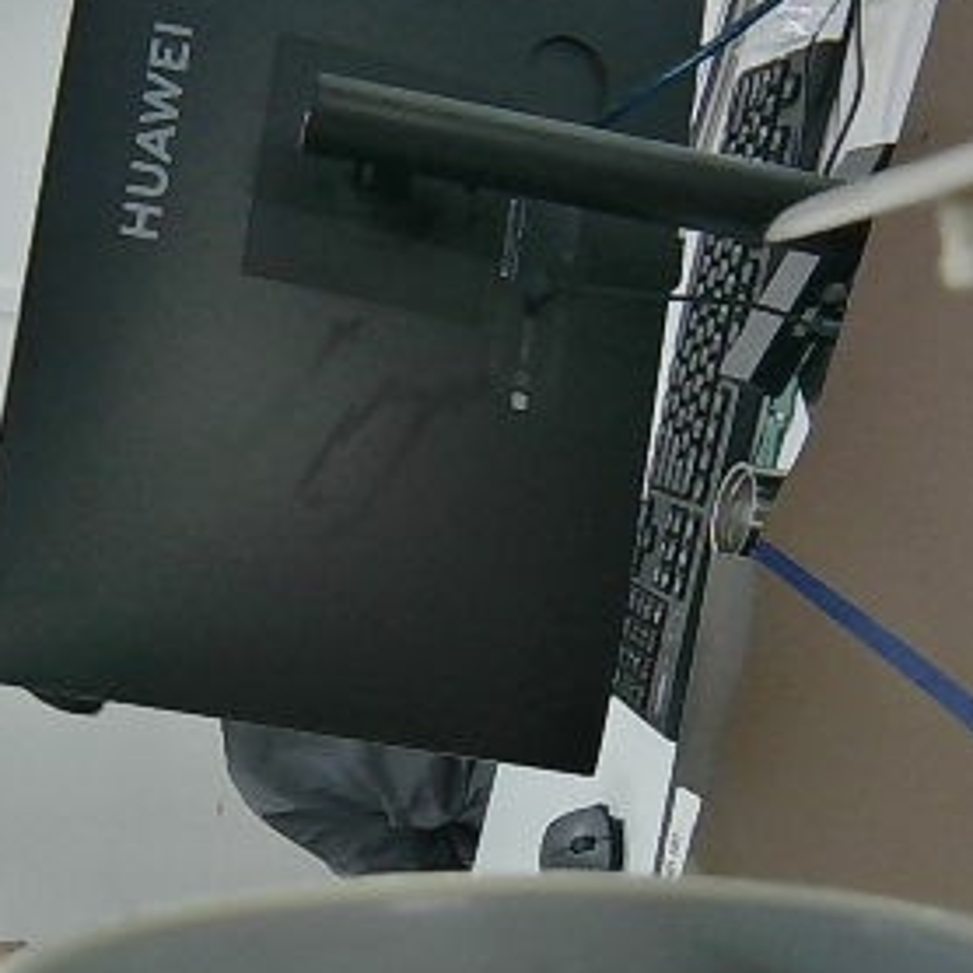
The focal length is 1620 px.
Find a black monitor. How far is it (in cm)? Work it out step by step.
Location: (320, 481)
Edge pixels: (40, 199), (663, 298)
Size in the image = sqrt((663 - 40)**2 + (298 - 199)**2) = 631 px
True size ~ 31.0 cm
Distance = focal length * true size / size in the image = 1620 * 31.0 / 631 = 79.6 cm
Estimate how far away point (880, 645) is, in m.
0.611
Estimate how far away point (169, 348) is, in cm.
76.0
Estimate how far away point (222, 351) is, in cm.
76.5
